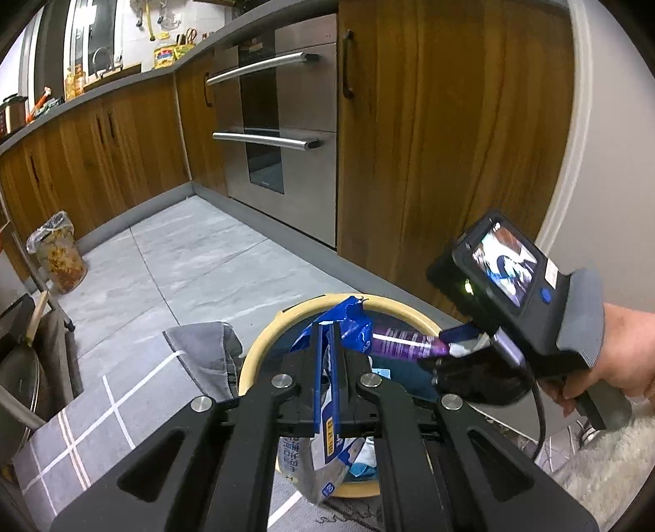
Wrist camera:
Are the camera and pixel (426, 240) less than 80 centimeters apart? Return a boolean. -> True
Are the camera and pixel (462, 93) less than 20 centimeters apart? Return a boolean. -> False
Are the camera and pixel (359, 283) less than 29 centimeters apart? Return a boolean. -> False
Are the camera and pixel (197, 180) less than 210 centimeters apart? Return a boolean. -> True
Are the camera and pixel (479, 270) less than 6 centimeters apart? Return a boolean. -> False
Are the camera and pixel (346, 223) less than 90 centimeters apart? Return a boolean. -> True
